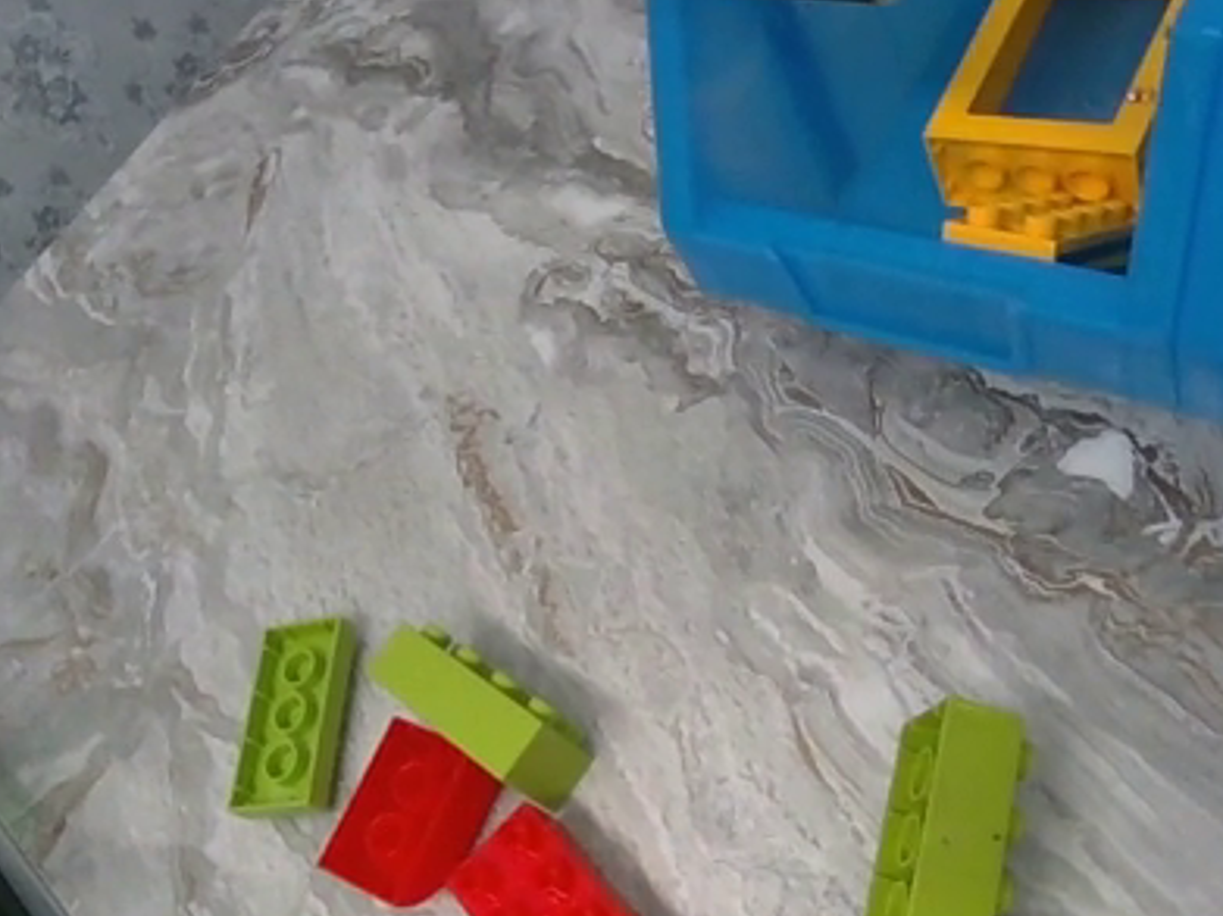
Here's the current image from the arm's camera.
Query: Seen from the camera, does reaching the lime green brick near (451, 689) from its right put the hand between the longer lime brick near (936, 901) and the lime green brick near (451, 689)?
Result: Yes.
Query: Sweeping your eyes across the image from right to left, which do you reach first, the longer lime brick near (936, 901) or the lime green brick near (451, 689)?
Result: The longer lime brick.
